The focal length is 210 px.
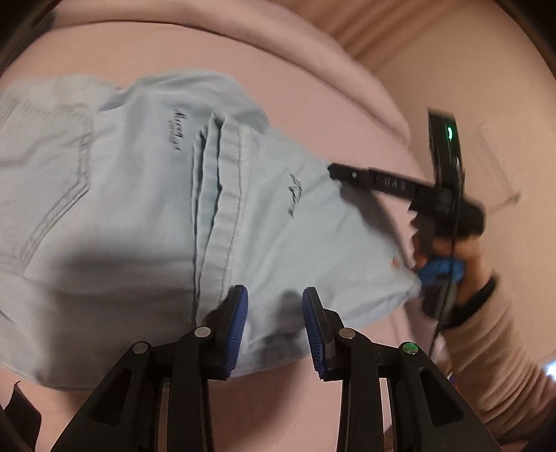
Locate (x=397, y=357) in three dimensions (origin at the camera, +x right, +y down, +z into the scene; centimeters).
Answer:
(4.8, 4.8, 6.4)

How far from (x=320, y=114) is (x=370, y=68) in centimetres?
138.3

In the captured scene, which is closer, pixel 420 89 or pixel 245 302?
pixel 245 302

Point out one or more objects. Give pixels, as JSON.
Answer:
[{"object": "beige wall", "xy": [487, 104]}]

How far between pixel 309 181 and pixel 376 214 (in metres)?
0.11

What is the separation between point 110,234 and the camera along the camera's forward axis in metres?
0.08

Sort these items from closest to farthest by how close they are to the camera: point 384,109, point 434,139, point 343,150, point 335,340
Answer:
point 335,340 < point 434,139 < point 343,150 < point 384,109

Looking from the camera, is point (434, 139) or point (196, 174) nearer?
point (196, 174)

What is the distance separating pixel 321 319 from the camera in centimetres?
9.0

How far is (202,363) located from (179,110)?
16.9 centimetres

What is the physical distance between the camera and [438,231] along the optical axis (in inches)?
7.14

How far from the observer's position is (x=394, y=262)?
0.705 ft

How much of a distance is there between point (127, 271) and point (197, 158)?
0.09 meters

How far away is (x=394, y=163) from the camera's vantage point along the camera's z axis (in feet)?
1.37

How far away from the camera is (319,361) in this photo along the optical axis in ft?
0.23

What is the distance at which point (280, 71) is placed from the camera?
29.5 centimetres

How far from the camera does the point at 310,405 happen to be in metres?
0.11

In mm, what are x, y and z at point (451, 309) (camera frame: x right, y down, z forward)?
(209, 87, 177)
